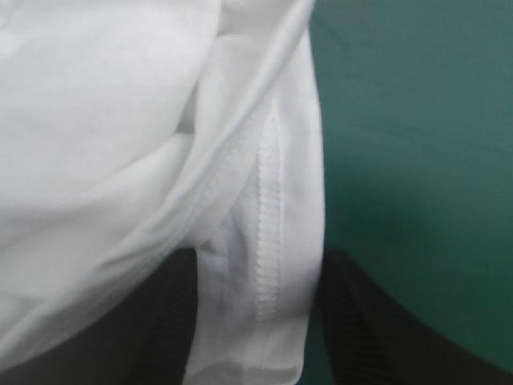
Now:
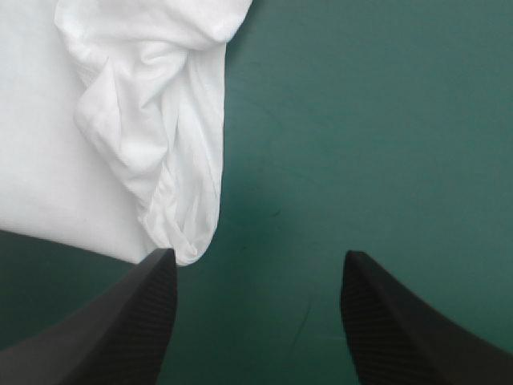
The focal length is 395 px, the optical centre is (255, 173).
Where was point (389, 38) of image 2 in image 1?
[505, 132]
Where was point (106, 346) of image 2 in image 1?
on the gripper
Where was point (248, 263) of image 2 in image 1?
out of view
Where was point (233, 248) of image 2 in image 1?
out of view
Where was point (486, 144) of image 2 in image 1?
out of view
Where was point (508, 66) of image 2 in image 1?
out of view
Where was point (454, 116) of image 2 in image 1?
out of view
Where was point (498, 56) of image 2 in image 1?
out of view
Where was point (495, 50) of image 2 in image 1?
out of view
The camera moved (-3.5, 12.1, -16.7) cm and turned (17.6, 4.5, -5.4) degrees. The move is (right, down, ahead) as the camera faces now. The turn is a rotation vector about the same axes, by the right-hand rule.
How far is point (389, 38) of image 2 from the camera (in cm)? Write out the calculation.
In image 1: (505, 132)
Lens distortion: small
Without the rotation = (505, 132) rotated by (-17.6, -4.5, 5.4) degrees = (466, 276)
Disparity in y = 276 - 38 = 238 px
Pixels from centre = 276 - 173 = 103 px
Depth = (focal length × move down - pixels from centre × move ahead) / disparity = (395 × 12.1 - 103 × (-16.7)) / 238 = (4779.5 - (-1720.1)) / 238 = 6499.6 / 238 = 27.3 cm
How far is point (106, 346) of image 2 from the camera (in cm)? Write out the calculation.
In image 1: it moves with the camera, so can't triangulate
Depth ≈ 7.0 cm
